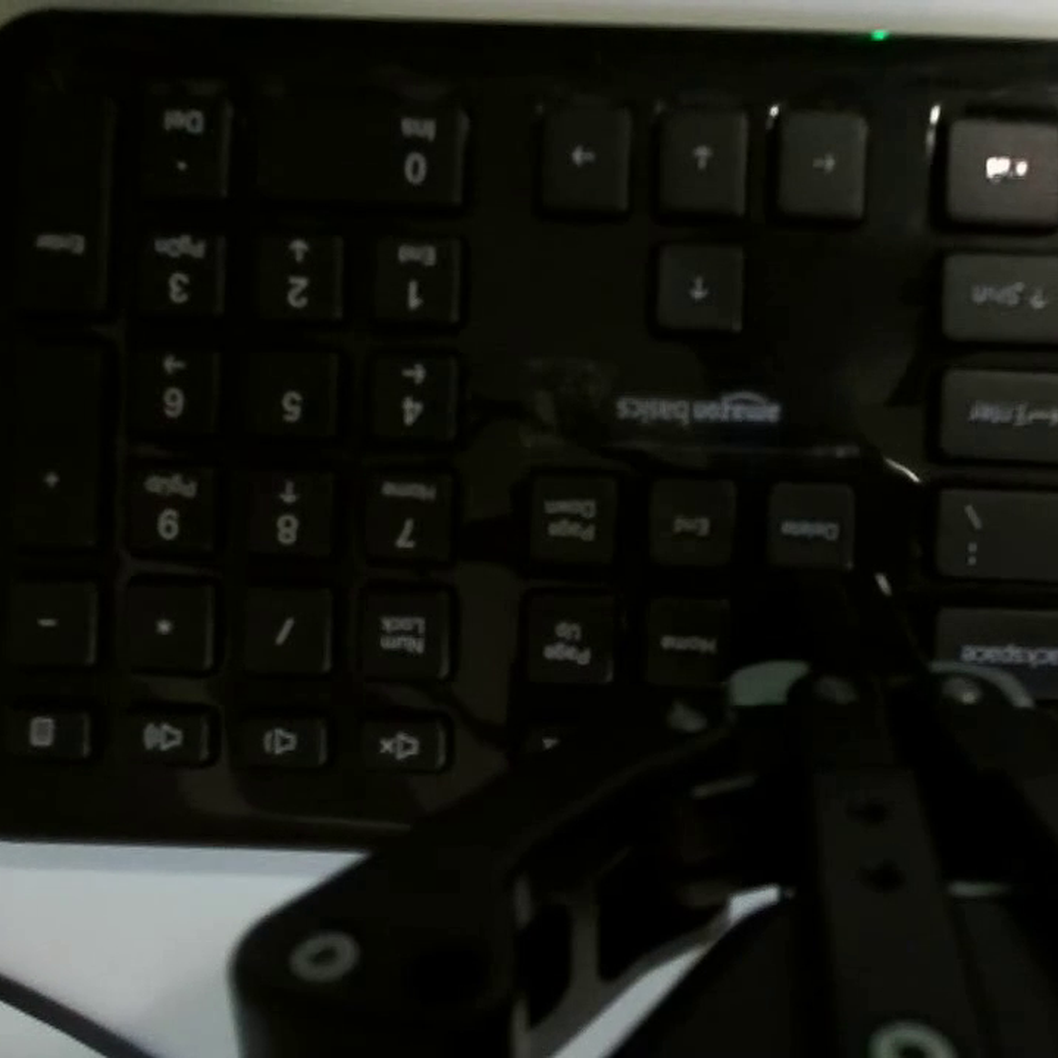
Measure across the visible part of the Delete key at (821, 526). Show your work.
Real size ≈ 1.4 cm
Endpoints: (767, 525), (852, 527)
Size in the image = √((852 − 767)² + (527 − 525)²) = 85 px
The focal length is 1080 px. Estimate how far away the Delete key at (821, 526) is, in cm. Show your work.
Distance = focal length × real size / size in the image = 1080 × 1.4 / 85 = 17.8 cm
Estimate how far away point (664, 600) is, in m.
0.173
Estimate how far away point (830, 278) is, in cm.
17.4
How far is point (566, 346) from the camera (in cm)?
17.5
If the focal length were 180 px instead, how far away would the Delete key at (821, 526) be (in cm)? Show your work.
Distance = focal length × real size / size in the image = 180 × 1.4 / 85 = 3.0 cm
